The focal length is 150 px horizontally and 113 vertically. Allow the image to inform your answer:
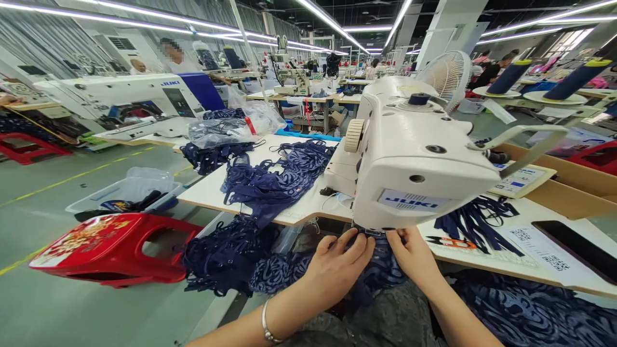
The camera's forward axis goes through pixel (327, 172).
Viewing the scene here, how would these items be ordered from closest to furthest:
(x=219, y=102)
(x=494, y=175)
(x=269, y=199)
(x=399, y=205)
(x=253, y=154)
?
1. (x=494, y=175)
2. (x=399, y=205)
3. (x=269, y=199)
4. (x=253, y=154)
5. (x=219, y=102)

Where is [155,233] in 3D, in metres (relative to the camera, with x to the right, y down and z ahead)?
(-1.603, 0.758, 1.420)

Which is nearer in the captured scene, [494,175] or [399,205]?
[494,175]

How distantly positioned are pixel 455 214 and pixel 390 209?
0.45 metres

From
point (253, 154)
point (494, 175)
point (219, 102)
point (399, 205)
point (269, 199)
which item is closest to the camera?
point (494, 175)

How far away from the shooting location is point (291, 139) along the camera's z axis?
2.612 ft

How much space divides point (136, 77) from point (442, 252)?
1479mm

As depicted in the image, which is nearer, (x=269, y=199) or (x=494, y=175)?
(x=494, y=175)

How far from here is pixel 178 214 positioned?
50.63 inches

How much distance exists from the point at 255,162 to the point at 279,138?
0.24 meters

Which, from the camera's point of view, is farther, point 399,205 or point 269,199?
point 269,199

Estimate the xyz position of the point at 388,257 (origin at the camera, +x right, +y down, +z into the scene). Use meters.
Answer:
(0.107, 0.197, 0.264)

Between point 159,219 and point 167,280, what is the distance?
0.52m

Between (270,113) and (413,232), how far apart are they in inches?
43.12

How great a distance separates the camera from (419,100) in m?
0.17

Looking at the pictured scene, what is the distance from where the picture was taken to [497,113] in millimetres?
520

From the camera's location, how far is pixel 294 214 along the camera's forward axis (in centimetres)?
45.5

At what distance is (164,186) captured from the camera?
1.28 m

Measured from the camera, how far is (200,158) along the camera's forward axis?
72.7cm

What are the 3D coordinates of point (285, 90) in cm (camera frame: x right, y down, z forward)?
(-51.8, -137.1, 193.0)

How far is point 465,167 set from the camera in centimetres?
9.5

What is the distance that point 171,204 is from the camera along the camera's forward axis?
122.4cm

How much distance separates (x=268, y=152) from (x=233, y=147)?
0.518 ft
